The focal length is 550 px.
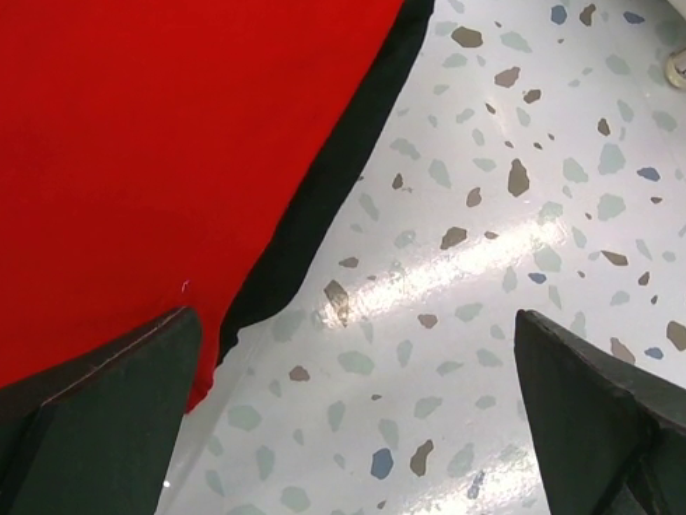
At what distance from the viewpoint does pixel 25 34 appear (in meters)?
0.179

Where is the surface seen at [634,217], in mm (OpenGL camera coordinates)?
(188, 26, -336)

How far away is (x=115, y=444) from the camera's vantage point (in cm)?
10.5

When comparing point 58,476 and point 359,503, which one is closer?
point 58,476

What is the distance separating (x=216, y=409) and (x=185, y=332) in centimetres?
17.4

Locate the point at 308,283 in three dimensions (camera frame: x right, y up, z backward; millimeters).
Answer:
(-19, -14, -316)

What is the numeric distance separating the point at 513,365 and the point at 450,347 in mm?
39

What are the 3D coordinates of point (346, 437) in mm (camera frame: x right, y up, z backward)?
(2, -97, -301)

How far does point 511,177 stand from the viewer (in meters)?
0.336

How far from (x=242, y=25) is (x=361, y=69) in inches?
1.77

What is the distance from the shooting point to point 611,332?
321mm

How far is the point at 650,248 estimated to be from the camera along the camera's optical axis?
33.3 centimetres

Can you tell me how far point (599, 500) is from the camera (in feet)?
0.297

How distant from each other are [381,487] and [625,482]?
0.771ft

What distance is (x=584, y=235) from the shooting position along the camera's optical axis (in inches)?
13.05

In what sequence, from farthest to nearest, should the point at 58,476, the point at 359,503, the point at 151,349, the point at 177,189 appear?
the point at 359,503
the point at 177,189
the point at 151,349
the point at 58,476

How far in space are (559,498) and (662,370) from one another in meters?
0.257

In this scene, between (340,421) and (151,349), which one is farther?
(340,421)

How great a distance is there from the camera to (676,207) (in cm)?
33.9

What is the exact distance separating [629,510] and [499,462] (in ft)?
0.789

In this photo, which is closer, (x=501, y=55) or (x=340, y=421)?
(x=340, y=421)

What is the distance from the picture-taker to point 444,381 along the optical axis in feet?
1.017

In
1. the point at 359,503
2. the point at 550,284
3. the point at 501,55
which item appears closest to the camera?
the point at 359,503
